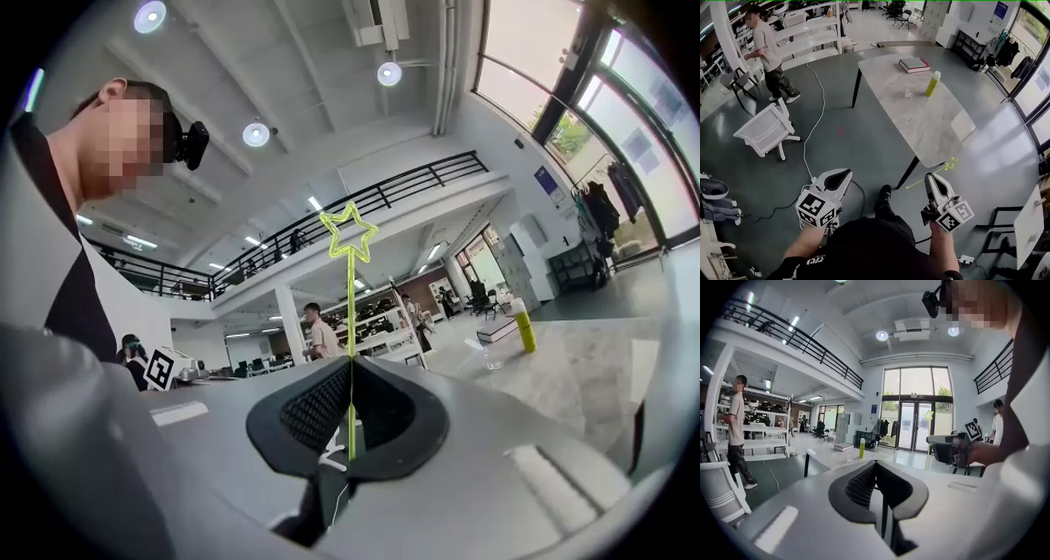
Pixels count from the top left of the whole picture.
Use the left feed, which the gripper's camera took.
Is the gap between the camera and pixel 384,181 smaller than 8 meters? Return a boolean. true
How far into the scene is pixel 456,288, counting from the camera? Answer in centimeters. around 560.8 centimeters
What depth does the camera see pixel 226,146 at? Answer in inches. around 116.1 inches
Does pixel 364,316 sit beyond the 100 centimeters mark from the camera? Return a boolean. true
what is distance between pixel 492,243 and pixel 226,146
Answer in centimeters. around 800.9 centimeters
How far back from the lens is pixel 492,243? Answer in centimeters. around 417.9 centimeters
